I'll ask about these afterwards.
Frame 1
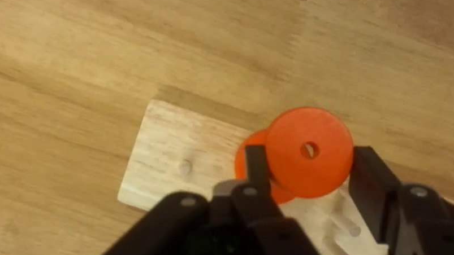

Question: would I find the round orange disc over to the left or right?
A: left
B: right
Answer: B

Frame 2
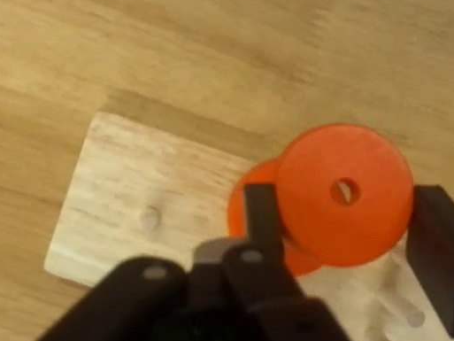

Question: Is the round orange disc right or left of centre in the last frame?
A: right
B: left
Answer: A

